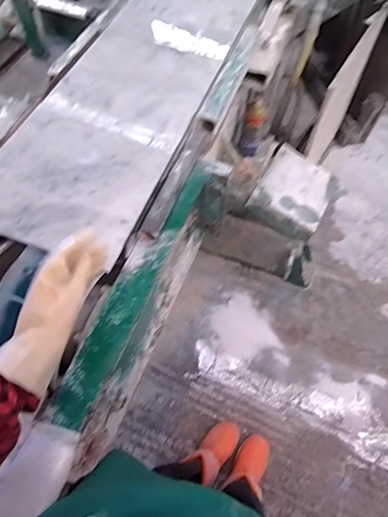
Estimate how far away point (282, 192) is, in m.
1.21
